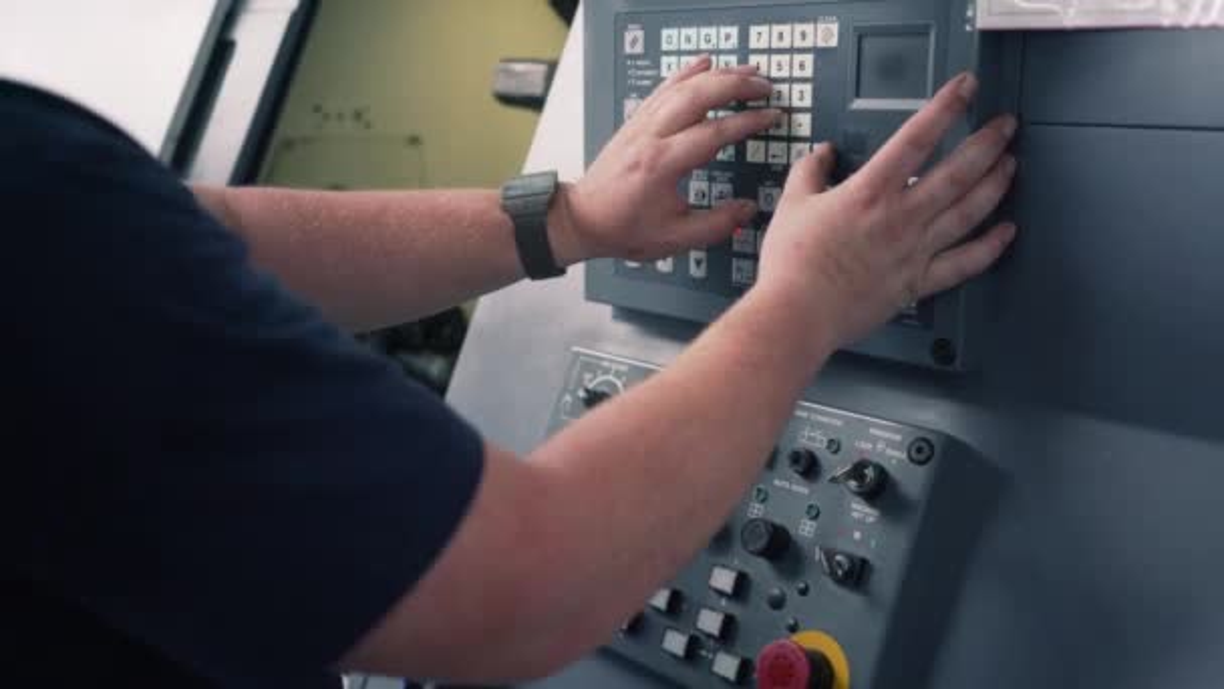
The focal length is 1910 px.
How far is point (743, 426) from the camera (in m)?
0.990
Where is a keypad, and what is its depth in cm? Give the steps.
Pixel: (747, 156)
Endpoints: (721, 289), (753, 23)
Size in pixels = √((753 − 721)² + (289 − 23)²) = 268 px
Actual size ≈ 16.6 cm
Depth = focal length × actual size / size in pixels = 1910 × 16.6 / 268 = 118.3 cm
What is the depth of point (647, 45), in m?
1.250
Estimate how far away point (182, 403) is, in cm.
86.8
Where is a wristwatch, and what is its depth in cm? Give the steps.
Pixel: (532, 222)
Endpoints: (526, 176), (540, 279)
Size in pixels = √((540 − 526)² + (279 − 176)²) = 104 px
Actual size ≈ 6.7 cm
Depth = focal length × actual size / size in pixels = 1910 × 6.7 / 104 = 123.0 cm
